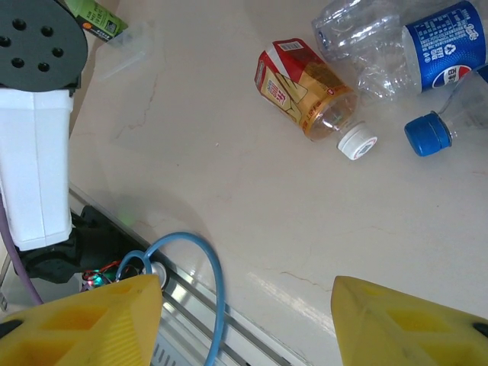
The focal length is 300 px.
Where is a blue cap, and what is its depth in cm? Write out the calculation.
Location: (428, 133)
Endpoints: (419, 117), (436, 152)
Span in the image = sqrt((436 - 419)**2 + (152 - 117)**2) = 39 px
Real span ~ 3.0 cm
Depth = focal length * real span / span in the image = 300 * 3.0 / 39 = 23.1 cm
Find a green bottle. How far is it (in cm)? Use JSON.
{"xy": [95, 19], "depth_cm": 49.1}
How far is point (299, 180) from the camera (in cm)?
31.7
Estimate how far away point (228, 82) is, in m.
0.391
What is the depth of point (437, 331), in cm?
6.6
